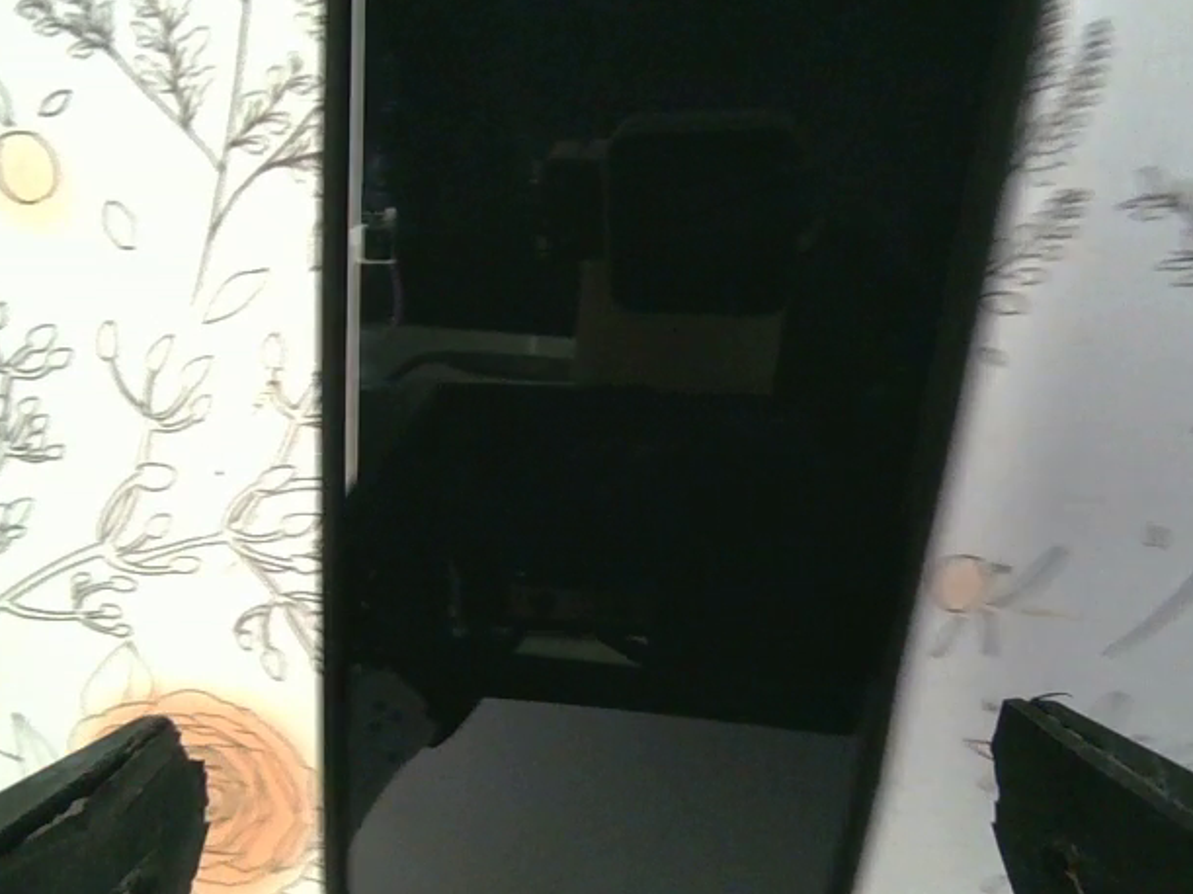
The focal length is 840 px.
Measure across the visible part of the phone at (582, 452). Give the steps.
Actual size ≈ 8.4 cm
Endpoints: (325, 452), (946, 452)
Size in pixels = 946 − 325 = 621 px
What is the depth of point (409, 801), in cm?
13.1
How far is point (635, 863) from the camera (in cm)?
13.1
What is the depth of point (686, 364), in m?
0.109
